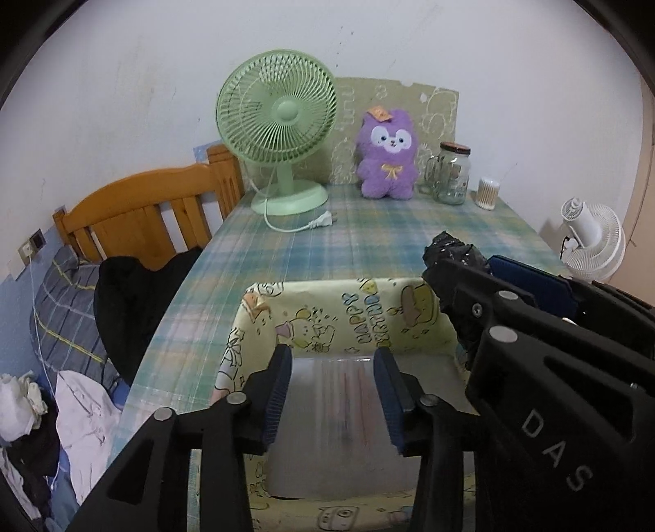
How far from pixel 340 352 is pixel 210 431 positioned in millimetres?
170

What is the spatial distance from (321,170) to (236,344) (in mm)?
555

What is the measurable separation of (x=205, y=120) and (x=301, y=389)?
64.1cm

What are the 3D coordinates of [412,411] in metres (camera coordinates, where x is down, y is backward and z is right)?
(0.039, -0.070, 0.026)

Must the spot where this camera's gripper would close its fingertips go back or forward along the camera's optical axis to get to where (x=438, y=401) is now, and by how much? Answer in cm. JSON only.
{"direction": "back", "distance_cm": 5.9}

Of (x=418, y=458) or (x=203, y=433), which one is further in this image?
(x=418, y=458)

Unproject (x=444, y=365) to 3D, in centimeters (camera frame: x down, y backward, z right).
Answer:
(7.5, -21.5, 10.9)

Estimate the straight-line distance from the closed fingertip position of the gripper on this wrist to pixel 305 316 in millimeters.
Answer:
67

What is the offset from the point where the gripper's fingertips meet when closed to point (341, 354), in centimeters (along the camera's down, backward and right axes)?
(2.7, -9.2, 1.0)

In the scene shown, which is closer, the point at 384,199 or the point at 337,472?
the point at 337,472

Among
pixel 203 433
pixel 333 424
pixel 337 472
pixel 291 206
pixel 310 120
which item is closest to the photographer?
pixel 203 433

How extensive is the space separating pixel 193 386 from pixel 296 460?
131 mm

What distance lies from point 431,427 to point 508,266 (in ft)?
0.295

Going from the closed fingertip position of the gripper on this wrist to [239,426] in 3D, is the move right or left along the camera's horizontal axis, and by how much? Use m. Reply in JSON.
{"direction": "left", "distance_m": 0.028}

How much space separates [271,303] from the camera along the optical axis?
18.6 centimetres

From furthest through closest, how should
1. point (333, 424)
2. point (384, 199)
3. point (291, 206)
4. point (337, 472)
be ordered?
point (384, 199) → point (291, 206) → point (333, 424) → point (337, 472)

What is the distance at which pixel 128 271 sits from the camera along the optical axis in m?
0.571

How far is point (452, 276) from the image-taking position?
0.100m

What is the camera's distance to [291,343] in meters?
0.215

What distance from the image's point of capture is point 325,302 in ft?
0.603

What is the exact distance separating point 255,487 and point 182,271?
741mm

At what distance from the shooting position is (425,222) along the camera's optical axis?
45.1cm

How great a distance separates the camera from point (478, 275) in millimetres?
85

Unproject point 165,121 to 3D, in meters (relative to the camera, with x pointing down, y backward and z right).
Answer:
(-0.439, -0.454, -0.438)

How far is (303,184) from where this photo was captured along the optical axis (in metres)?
0.555

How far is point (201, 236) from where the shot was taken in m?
0.682

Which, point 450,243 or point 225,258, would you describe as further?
point 225,258
